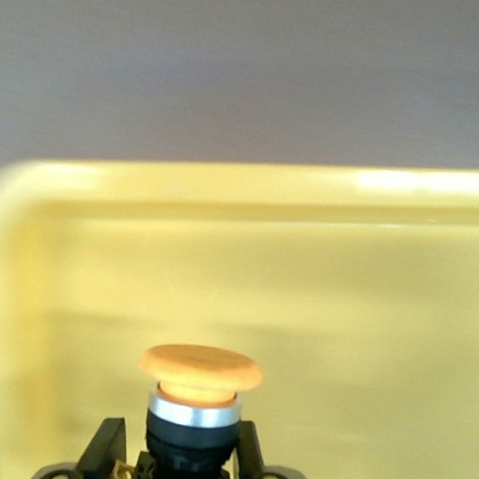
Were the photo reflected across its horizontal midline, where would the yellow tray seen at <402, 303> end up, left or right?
right
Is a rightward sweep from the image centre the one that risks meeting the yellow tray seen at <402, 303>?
yes
